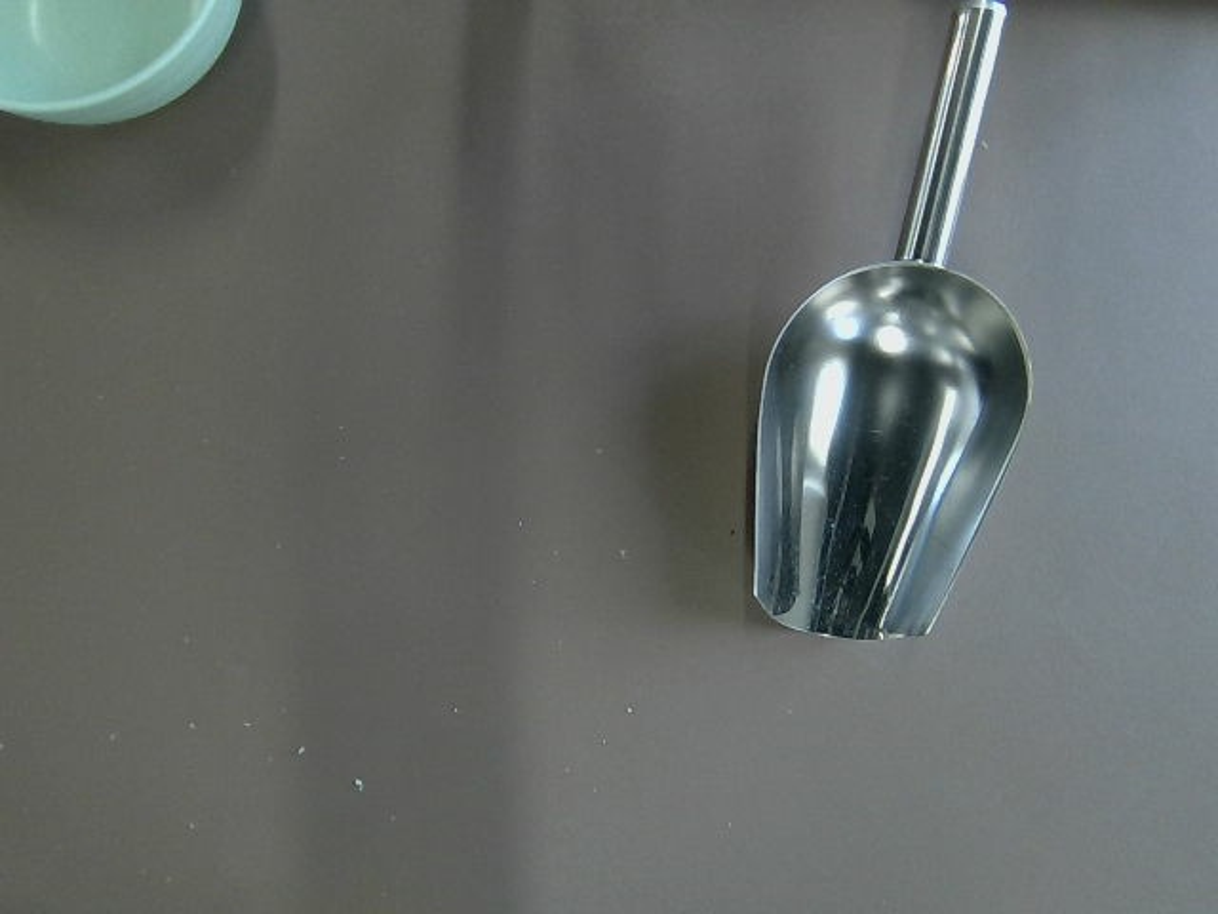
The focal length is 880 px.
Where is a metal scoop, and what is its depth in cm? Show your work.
Location: (899, 376)
Edges: (820, 289), (1026, 358)
Span in pixels = √((1026 − 820)² + (358 − 289)²) = 217 px
Physical span ≈ 7.7 cm
Distance = focal length × physical span ÷ span in pixels = 880 × 7.7 ÷ 217 = 31.2 cm
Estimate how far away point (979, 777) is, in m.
0.36
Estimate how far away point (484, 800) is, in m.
0.36
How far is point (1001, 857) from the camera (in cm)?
35.5
